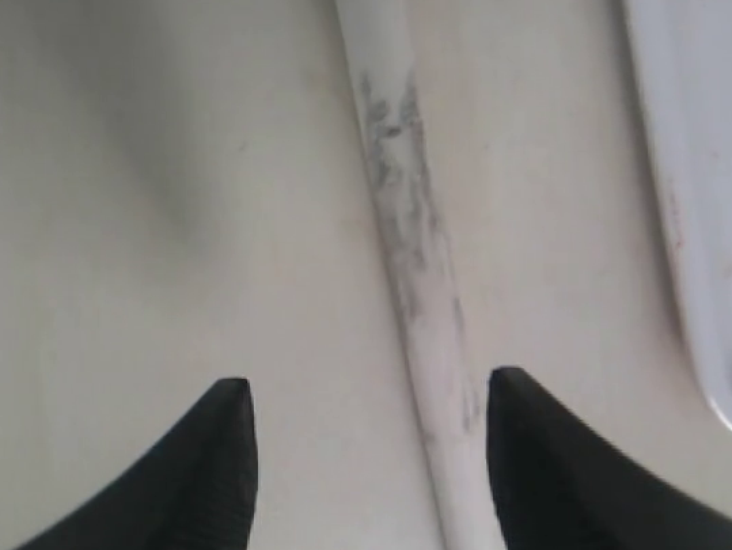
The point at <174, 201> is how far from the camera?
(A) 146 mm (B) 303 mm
A
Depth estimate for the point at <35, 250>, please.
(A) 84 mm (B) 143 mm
B
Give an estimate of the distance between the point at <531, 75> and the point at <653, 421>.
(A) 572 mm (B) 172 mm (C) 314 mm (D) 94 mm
D
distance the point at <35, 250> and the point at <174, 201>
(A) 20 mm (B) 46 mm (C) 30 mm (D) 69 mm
C
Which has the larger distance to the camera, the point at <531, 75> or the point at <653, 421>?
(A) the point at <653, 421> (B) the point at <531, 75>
A
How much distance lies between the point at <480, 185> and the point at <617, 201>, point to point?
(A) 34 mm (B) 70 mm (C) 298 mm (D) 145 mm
A
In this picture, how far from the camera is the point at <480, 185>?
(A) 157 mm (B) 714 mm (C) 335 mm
A
